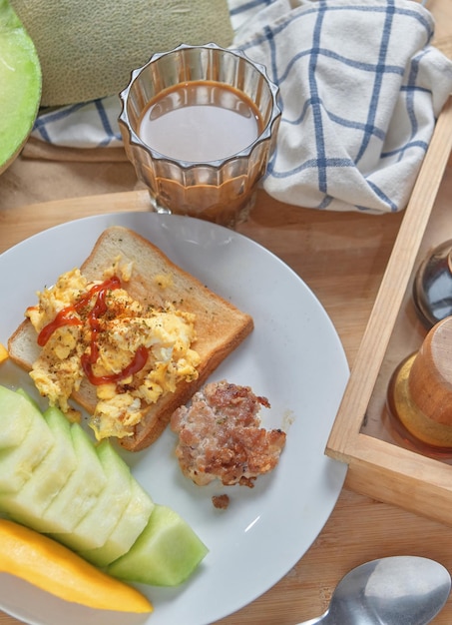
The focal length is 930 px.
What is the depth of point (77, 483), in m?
0.49
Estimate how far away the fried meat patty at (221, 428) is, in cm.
52.4
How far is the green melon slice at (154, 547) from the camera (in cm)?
50.2
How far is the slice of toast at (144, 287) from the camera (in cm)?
56.3
